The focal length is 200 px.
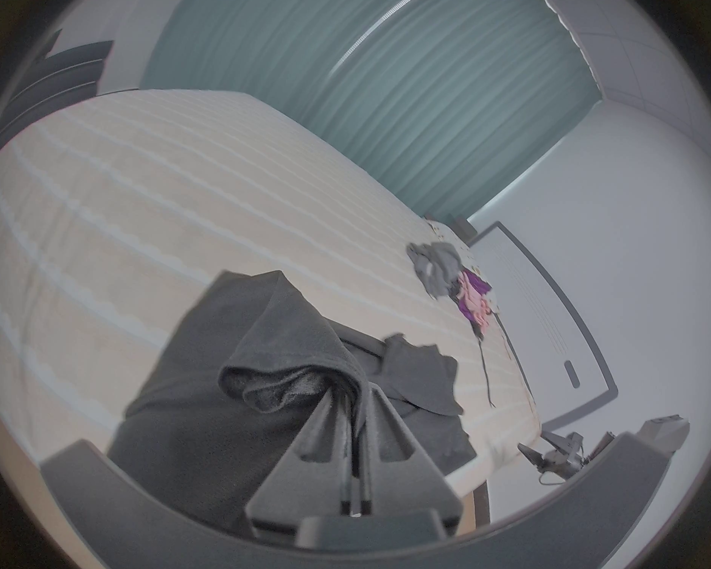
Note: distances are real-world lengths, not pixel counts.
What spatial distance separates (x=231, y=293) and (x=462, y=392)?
1.505 feet

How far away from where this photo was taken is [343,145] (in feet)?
4.291

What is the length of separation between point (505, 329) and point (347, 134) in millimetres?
1715

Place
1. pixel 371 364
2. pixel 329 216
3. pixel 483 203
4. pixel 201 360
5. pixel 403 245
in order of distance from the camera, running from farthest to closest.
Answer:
pixel 483 203
pixel 403 245
pixel 329 216
pixel 371 364
pixel 201 360

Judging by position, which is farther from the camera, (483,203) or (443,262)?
(483,203)

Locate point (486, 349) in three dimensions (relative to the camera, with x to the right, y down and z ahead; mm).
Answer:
(494, 243, 637)

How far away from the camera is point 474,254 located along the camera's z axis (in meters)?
1.438

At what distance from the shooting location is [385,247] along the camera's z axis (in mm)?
533

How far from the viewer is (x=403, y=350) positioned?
0.282 meters

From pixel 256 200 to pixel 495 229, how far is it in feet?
5.631

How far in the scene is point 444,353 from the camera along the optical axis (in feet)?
1.333

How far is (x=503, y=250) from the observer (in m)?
1.238

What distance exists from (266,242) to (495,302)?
132.8 cm

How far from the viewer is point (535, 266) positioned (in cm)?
99.0

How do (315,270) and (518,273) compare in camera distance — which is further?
(518,273)

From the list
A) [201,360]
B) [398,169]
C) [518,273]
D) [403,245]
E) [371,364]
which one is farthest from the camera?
[398,169]

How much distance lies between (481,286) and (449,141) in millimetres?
1257

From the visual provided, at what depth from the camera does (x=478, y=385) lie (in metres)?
0.434

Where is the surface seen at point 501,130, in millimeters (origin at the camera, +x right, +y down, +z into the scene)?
(1163, -1232, 1081)

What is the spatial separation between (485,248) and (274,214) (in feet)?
5.246

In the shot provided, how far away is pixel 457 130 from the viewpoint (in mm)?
1151

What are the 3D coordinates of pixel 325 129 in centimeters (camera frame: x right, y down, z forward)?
(-22.1, -114.5, 121.7)

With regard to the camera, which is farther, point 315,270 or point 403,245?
point 403,245
